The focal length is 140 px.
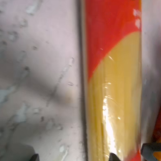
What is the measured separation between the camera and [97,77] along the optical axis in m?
0.109

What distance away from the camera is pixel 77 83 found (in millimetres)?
119

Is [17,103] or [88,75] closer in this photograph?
[17,103]

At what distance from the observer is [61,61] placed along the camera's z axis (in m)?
0.104

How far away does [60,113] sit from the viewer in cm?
10.8

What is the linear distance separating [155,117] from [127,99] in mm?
228

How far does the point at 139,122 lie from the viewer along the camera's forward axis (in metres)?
0.141

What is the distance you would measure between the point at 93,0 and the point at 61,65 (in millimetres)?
51

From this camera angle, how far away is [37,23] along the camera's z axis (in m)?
0.088

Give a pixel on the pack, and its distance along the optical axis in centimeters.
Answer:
[114, 52], 10.8 centimeters

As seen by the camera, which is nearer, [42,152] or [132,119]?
[42,152]

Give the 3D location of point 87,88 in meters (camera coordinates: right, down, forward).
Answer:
(0.006, 0.007, 0.114)

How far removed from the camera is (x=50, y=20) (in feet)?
0.309

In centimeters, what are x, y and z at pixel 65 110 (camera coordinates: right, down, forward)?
(-1.3, 2.3, 11.1)

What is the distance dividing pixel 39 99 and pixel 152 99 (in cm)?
24.7

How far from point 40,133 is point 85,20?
0.281 feet

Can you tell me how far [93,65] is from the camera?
10.8cm
